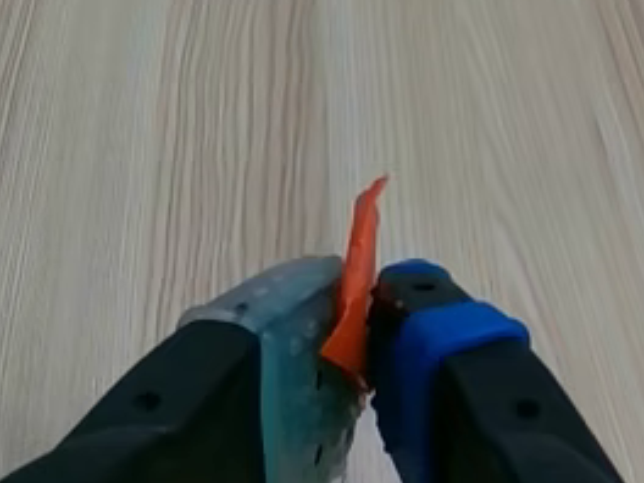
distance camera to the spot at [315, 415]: 116 millimeters
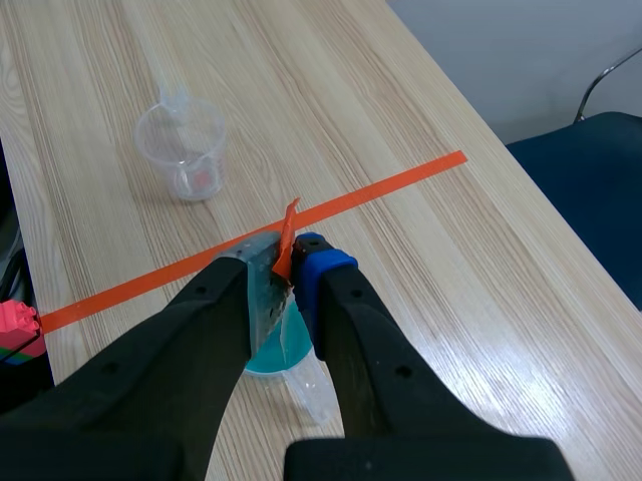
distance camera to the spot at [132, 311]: 410 millimeters
